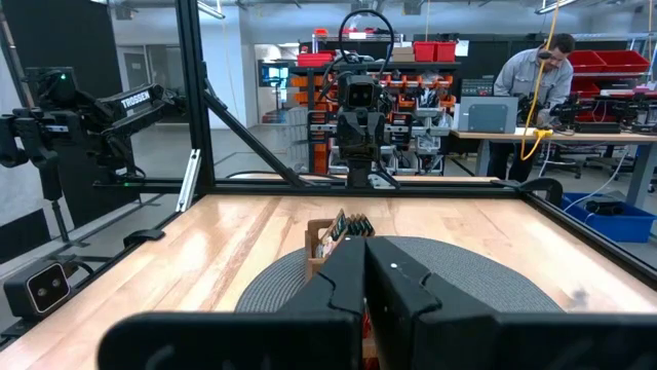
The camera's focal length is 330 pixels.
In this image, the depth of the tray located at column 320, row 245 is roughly forty-three centimetres.
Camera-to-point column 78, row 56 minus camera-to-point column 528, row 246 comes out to one hundred eighty-three centimetres.
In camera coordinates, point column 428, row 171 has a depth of two hundred fourteen centimetres.
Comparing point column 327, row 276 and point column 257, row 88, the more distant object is point column 257, row 88.
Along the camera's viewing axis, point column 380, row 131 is fifty-eight centimetres out.
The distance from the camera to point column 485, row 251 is fifty-one centimetres.
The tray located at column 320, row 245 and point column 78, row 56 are two hundred seventy-nine centimetres apart.
